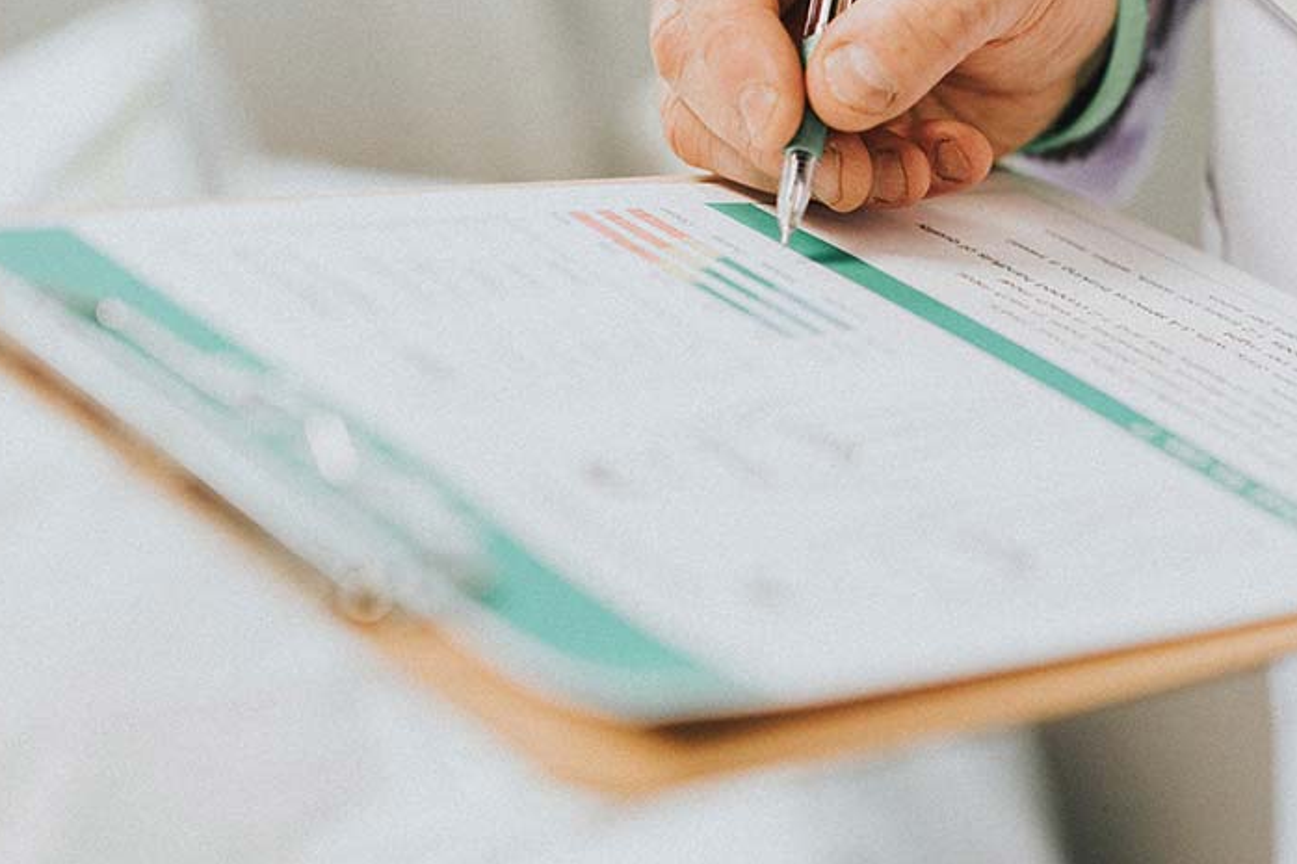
Operator: Where along the depth axis is the green wristband at (1119, 39), counting from the camera? In m, please.
Robot: About 0.510 m
Operator: Work out how far the white paper at (855, 420) is from the camera's viewpoint. In m, please.
Robot: About 0.339 m
Operator: What's the camera depth reading for the clipboard clip at (320, 465)? In m, please.
Robot: About 0.300 m
Operator: which is nearer, point (216, 679) or the pen grip at (809, 119)
Robot: The pen grip at (809, 119)
Operator: From the camera, how far is point (824, 77)? In m, please.
Robot: About 0.424 m
Operator: Estimate how far from the lens point (662, 720) is. In m, please.
Robot: About 0.267 m
